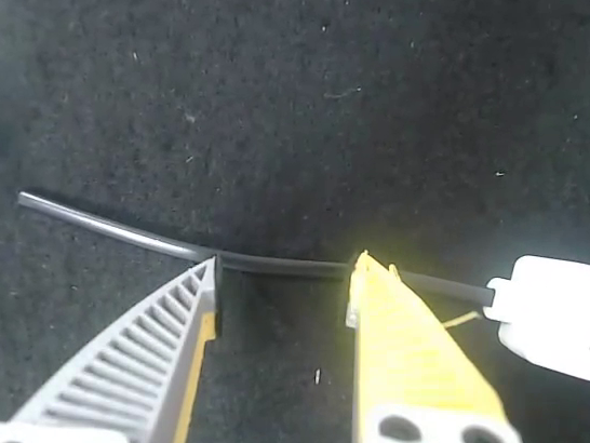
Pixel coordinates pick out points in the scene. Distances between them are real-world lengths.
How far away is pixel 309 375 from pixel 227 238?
0.047 m

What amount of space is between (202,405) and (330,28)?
0.376 ft

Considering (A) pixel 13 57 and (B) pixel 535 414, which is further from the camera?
(B) pixel 535 414

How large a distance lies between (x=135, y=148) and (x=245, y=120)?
0.032 meters

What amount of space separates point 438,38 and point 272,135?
5.6cm

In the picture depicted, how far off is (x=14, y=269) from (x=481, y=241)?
134 millimetres

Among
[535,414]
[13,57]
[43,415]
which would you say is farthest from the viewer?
[535,414]

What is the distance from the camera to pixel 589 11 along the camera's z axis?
150 millimetres

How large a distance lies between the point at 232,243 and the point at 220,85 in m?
0.045

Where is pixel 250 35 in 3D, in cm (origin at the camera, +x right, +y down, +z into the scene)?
(-1.3, -5.4, 13.9)

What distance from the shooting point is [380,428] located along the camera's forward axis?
7.8 centimetres

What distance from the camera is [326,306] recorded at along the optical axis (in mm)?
145

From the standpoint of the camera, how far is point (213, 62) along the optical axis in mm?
139

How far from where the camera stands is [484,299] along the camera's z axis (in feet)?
0.486

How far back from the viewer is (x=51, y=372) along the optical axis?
137mm

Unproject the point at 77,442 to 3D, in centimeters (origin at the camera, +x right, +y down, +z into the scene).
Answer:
(-2.8, 2.8, 6.3)

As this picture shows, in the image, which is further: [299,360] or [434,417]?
[299,360]

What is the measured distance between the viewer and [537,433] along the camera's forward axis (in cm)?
15.3

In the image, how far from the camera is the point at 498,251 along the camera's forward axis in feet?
0.490

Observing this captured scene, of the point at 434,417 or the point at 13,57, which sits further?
the point at 13,57

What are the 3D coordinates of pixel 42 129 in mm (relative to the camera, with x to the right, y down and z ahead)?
(-71, -26, 134)

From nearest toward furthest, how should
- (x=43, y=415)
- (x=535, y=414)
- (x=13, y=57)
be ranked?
(x=43, y=415)
(x=13, y=57)
(x=535, y=414)

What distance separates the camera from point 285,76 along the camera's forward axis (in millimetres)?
141
